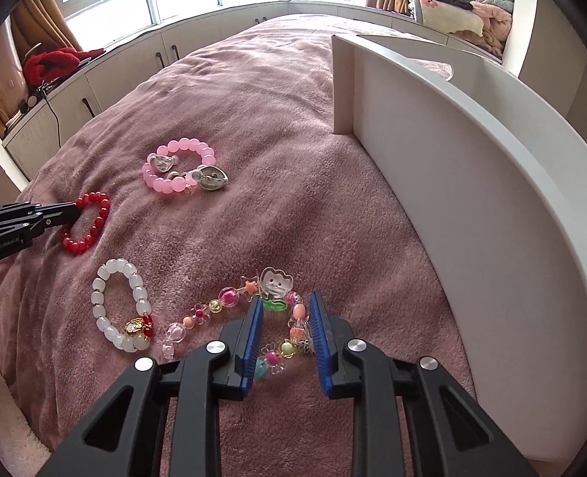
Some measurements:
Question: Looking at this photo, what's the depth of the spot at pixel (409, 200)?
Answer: ~143 mm

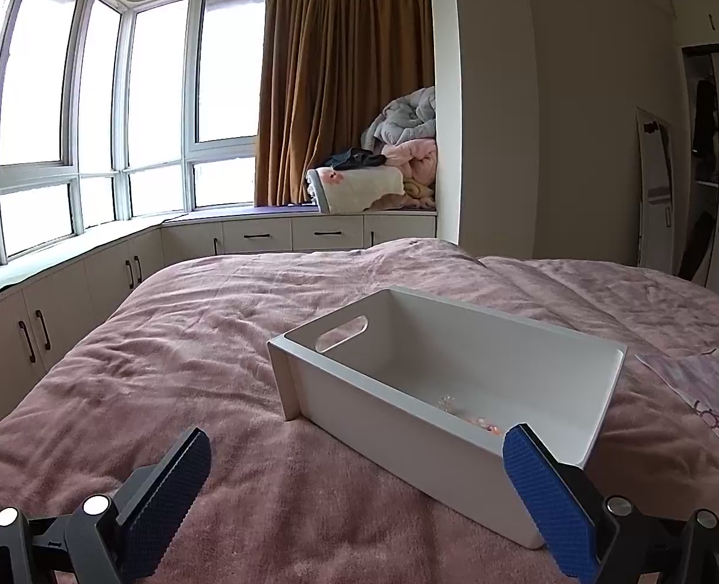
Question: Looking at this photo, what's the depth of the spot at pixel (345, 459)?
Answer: ~307 mm

